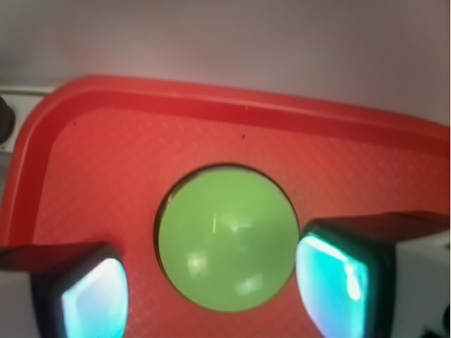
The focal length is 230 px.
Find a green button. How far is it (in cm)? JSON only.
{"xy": [229, 232], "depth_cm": 11.3}
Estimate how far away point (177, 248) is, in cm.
11.4
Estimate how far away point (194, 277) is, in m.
0.111
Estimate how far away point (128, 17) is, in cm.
11.2
